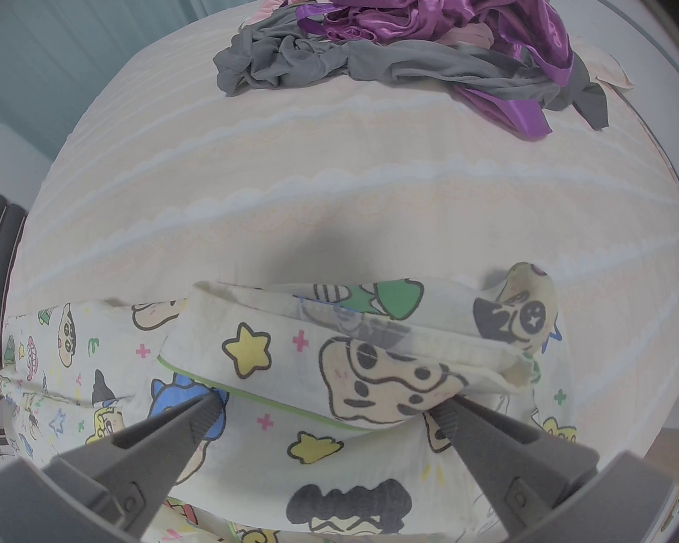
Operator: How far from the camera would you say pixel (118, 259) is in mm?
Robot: Pixel (118, 259) sits about 112 millimetres away.
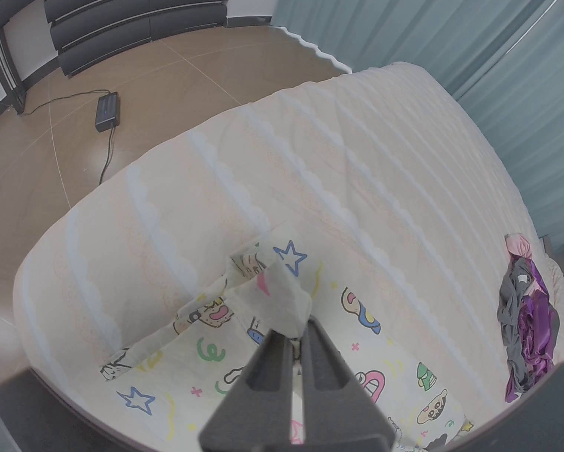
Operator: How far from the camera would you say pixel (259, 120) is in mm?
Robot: Pixel (259, 120) sits about 216 millimetres away.
